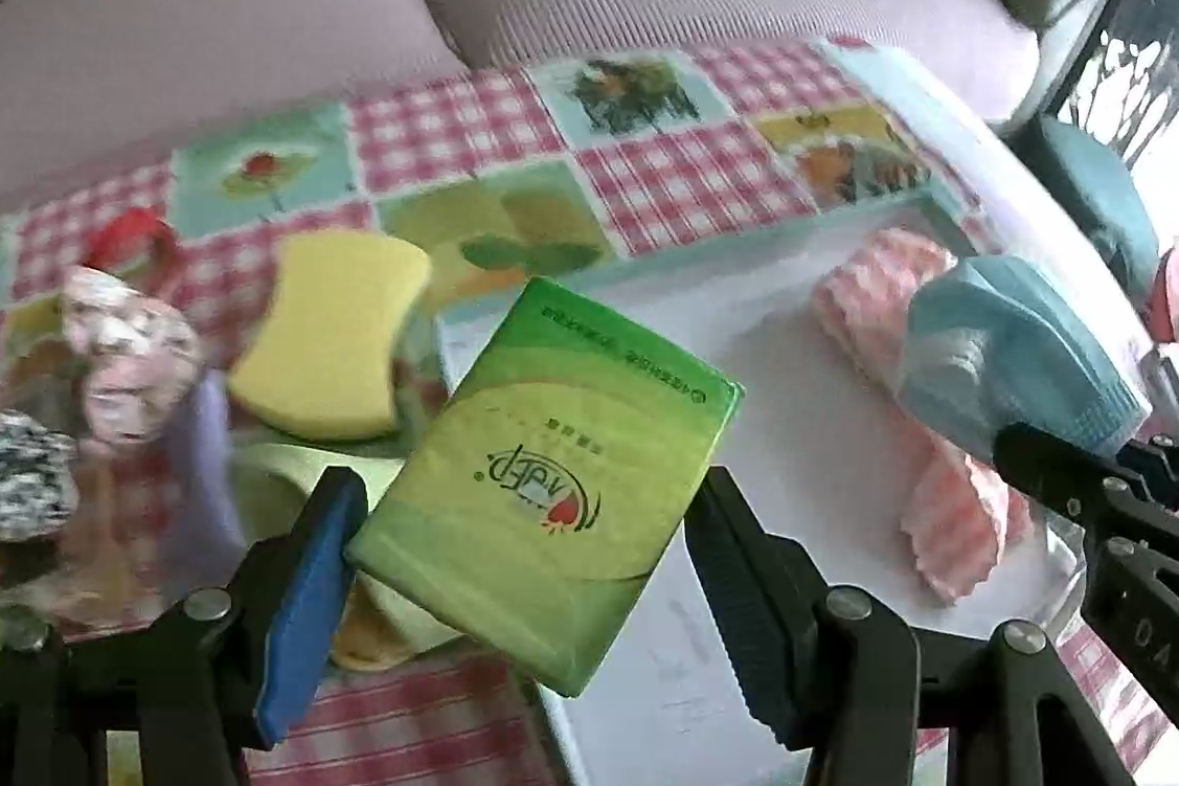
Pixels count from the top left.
Prompt: Quick one: depth of the yellow sponge in cm?
Response: approximately 26 cm

Prompt: Width across the green tissue pack, please. Report lengths in cm.
Response: approximately 4 cm

